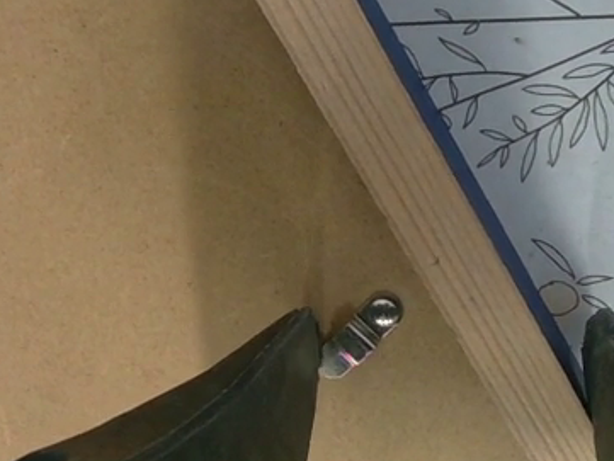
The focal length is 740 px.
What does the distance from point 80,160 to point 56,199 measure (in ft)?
0.035

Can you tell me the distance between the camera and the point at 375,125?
5.69 inches

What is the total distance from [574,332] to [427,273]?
0.111 feet

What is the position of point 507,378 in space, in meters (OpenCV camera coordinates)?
(0.042, 0.031, 0.151)

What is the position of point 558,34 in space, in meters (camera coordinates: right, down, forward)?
(0.047, -0.037, 0.132)

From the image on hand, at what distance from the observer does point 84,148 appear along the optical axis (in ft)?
0.529

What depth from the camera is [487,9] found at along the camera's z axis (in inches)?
5.29

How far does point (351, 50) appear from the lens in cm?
14.2

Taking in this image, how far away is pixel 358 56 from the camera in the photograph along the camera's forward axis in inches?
5.57

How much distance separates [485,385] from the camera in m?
0.154

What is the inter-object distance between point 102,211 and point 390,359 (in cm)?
6.8

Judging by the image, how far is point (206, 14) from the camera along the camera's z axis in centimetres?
14.6

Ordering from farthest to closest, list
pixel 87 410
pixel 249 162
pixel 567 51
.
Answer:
pixel 87 410 > pixel 249 162 > pixel 567 51

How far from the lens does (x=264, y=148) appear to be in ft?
0.498

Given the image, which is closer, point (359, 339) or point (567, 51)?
point (567, 51)

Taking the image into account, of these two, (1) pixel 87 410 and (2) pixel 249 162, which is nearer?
(2) pixel 249 162

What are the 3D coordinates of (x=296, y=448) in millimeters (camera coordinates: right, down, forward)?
(-1, 37, 127)

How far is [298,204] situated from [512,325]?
0.166 feet

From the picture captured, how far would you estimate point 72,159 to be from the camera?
0.533ft

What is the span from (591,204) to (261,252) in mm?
69

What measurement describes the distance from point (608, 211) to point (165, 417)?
0.301 ft

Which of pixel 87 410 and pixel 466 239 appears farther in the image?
pixel 87 410

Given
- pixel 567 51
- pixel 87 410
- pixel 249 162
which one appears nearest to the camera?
pixel 567 51
